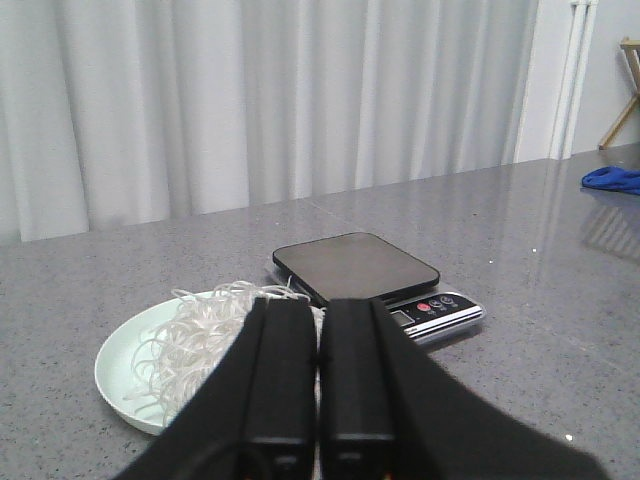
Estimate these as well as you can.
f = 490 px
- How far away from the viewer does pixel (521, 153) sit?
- The estimated depth of pixel (521, 153) from the camera is 46 inches.
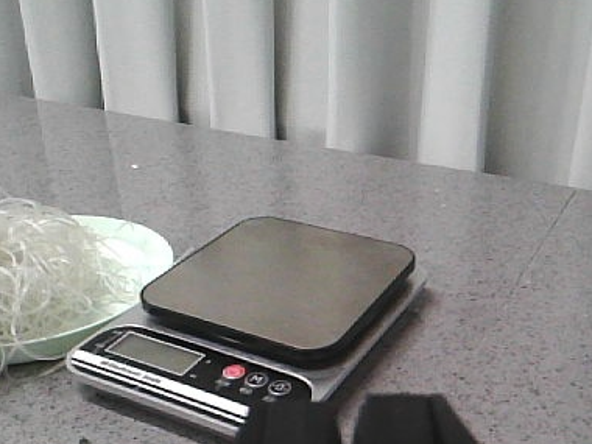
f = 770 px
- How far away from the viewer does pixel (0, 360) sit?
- The estimated depth of pixel (0, 360) from the camera is 17 inches.
